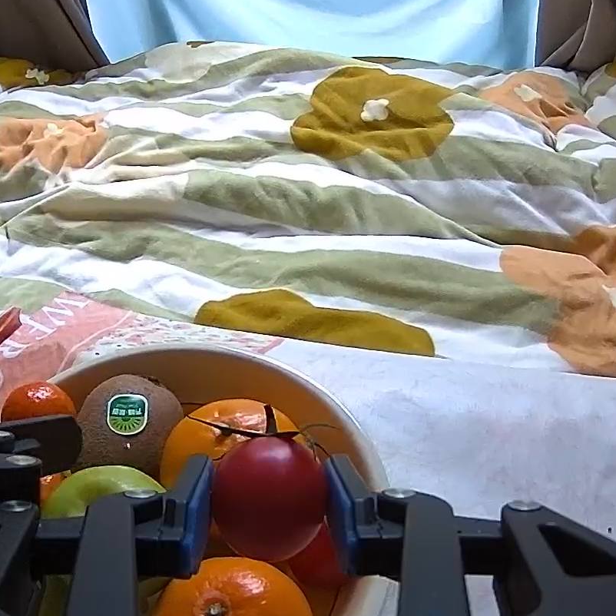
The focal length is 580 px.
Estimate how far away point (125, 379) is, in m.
0.264
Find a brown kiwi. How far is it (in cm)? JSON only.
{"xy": [134, 434], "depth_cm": 24.1}
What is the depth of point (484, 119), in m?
0.750
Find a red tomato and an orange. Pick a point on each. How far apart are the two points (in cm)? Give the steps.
Red tomato: at (271, 492), depth ≈ 13.0 cm
Orange: at (233, 590), depth ≈ 17.9 cm
Difference in the image plane ≈ 5.1 cm
Depth difference = 17.9 - 13.0 = 4.9 cm
Distance = √(difference in the image plane² + depth difference²) = √(5.1² + 4.9²) = 7.1 cm
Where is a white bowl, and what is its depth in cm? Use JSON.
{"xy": [203, 375], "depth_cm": 28.1}
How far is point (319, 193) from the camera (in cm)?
74.1
